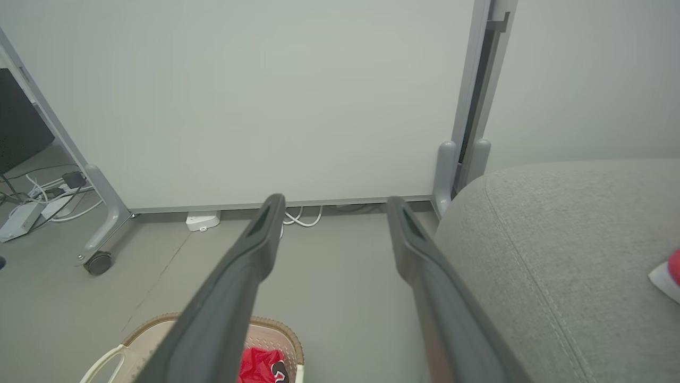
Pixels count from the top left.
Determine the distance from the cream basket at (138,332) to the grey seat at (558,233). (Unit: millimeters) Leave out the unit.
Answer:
578
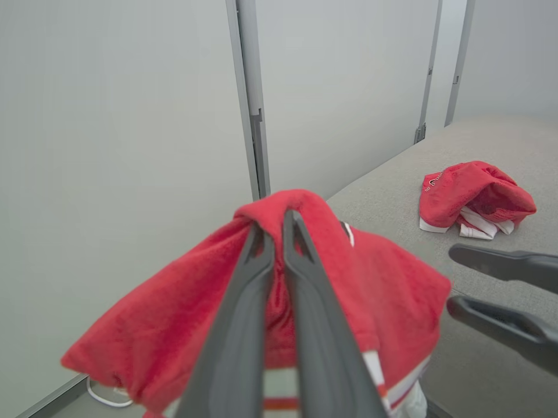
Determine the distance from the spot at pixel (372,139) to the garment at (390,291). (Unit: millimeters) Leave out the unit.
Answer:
1143
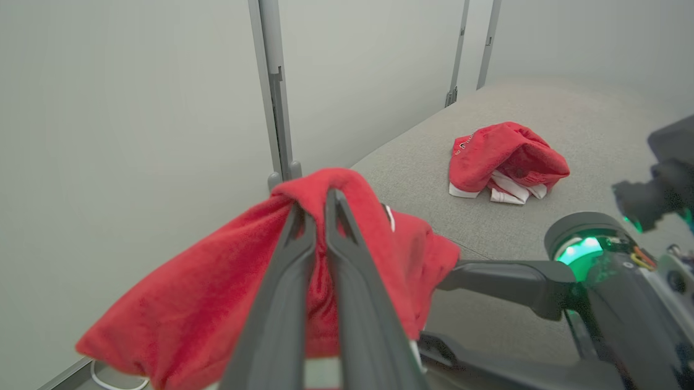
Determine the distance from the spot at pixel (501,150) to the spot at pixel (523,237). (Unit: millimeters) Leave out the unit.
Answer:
121
